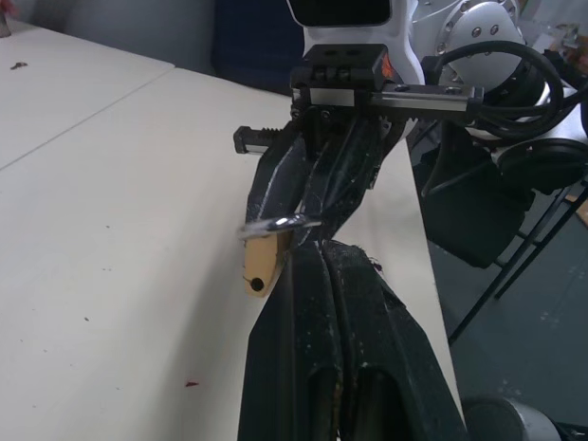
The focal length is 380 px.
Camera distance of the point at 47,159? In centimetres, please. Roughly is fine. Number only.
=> 32
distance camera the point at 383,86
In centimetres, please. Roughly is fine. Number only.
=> 15
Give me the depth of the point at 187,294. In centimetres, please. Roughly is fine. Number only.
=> 25
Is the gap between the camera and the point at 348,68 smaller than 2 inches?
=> no
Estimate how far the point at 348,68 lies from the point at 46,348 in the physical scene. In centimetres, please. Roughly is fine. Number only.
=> 21
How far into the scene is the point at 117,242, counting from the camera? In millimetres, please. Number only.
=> 267
